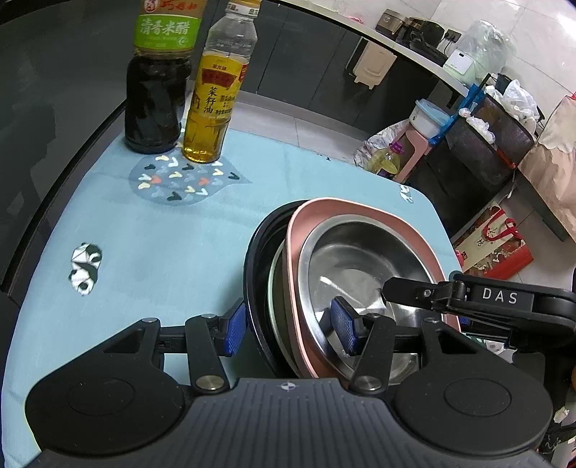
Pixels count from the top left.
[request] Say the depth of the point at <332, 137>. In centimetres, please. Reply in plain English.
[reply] It's roughly 169.3 centimetres from the lens.
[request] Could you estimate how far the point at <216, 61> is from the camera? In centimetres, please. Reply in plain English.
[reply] The depth is 23.0 centimetres.
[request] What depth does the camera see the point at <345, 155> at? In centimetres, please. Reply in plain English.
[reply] The camera is 160.4 centimetres from the point at <345, 155>.
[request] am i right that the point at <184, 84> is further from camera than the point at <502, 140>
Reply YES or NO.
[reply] NO
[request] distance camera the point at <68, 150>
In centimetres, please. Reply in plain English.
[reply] 33.9 centimetres, roughly.
